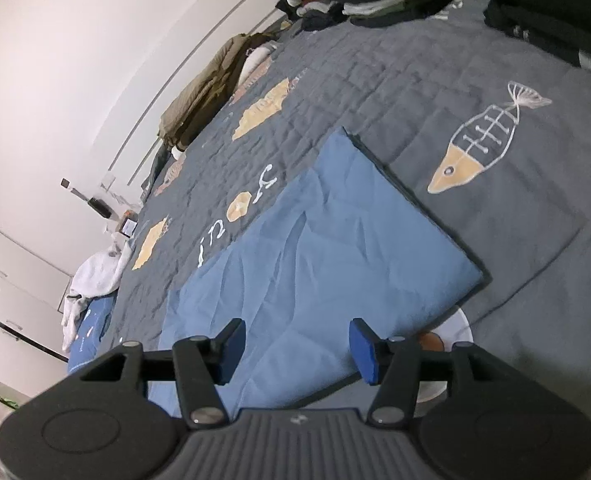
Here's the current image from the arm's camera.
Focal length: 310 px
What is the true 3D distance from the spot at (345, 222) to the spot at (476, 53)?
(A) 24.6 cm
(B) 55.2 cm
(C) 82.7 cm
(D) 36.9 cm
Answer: A
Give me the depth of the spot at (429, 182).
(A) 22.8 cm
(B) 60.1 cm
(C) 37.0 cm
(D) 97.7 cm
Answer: A
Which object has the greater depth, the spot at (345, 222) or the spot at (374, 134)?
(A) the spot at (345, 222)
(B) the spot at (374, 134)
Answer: B
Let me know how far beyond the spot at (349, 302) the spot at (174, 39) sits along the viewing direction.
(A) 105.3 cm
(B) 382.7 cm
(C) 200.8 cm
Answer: A
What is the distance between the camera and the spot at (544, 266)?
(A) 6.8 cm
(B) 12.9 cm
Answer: B
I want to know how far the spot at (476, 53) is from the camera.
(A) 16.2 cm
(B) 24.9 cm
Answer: B
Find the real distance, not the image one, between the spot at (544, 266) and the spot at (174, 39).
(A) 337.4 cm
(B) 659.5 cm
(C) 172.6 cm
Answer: C
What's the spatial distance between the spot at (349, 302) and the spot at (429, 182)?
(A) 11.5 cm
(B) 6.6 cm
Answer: A
